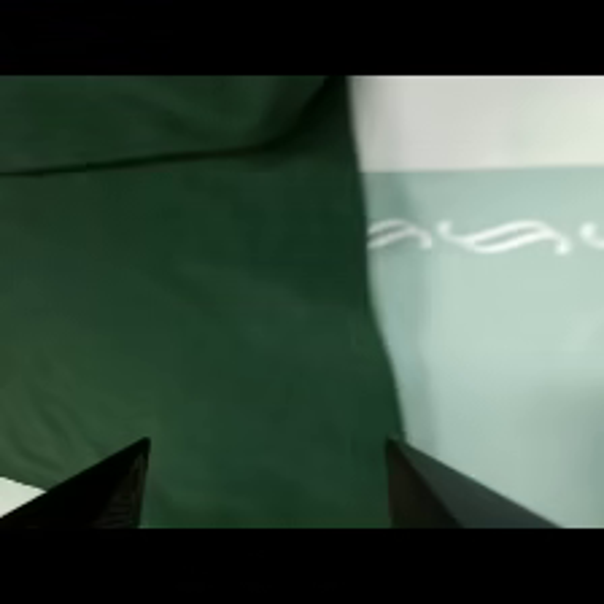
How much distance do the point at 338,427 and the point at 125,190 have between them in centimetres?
13.1

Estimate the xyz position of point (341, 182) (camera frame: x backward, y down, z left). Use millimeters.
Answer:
(-201, -50, -26)

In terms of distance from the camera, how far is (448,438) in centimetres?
23.2

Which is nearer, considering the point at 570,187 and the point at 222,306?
the point at 570,187

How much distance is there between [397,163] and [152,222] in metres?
0.105

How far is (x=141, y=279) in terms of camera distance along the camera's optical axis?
0.270m

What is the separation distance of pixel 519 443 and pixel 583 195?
0.300 feet

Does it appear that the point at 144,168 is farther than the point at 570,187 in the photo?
Yes

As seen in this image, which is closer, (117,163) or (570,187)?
(570,187)

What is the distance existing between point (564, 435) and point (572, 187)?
0.279ft

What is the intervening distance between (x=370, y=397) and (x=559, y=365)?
7.2 centimetres

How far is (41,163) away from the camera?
0.870ft

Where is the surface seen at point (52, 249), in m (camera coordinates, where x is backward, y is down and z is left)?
(-0.292, -0.041, 0.099)

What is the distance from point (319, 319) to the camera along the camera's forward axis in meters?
0.235

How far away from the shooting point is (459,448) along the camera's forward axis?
232 mm

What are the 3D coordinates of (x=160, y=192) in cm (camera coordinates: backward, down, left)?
(-23.9, -5.5, 3.9)

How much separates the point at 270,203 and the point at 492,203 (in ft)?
0.244

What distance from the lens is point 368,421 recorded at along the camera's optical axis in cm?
25.2

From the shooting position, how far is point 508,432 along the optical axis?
0.716ft

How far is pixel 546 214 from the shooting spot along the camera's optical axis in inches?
6.89

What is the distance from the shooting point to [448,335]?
209 mm
